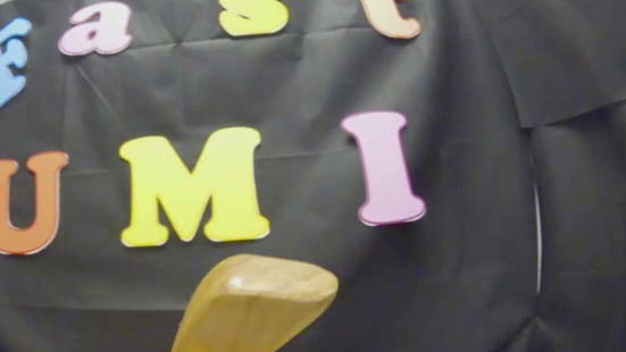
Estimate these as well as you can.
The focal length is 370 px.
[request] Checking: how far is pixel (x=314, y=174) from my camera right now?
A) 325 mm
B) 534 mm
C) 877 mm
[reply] C
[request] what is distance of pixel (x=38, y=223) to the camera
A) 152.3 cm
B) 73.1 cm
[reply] B
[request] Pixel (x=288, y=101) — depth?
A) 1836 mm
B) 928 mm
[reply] B
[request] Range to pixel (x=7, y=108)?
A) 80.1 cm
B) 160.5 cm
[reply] A
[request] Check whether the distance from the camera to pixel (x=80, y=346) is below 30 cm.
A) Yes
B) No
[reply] B
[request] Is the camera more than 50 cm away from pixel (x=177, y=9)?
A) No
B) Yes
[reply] B
